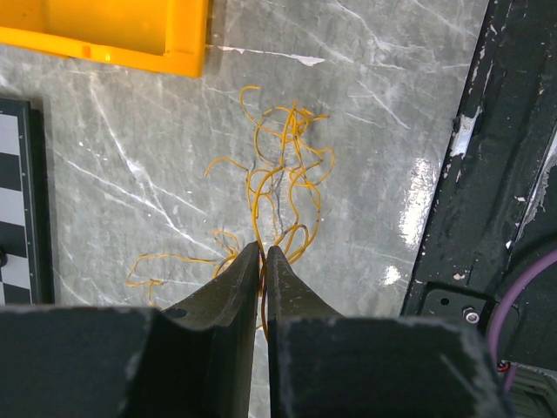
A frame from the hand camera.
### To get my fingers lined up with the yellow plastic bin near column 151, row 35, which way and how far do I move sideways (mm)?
left by 102 millimeters

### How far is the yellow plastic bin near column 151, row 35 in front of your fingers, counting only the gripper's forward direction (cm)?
around 21.1 centimeters

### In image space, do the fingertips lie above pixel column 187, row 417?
yes

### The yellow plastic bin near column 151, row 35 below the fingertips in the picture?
no

